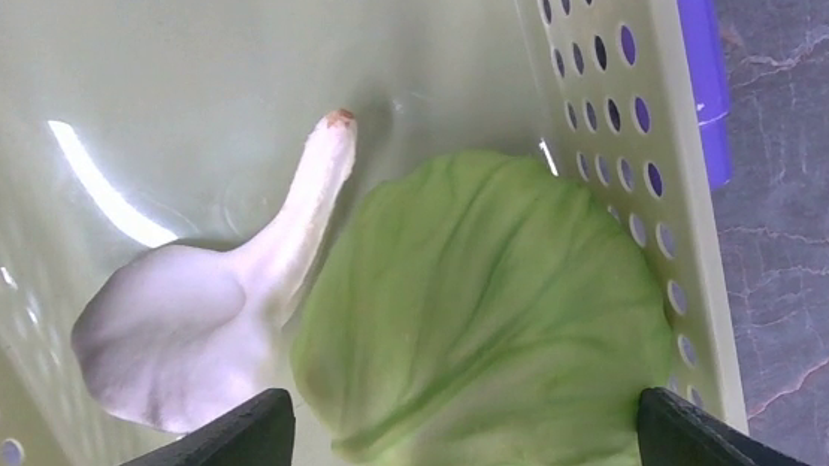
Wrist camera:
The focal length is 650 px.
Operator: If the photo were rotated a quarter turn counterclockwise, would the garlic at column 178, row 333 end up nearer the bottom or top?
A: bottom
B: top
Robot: A
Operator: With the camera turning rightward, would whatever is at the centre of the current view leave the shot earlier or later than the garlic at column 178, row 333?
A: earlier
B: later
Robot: B
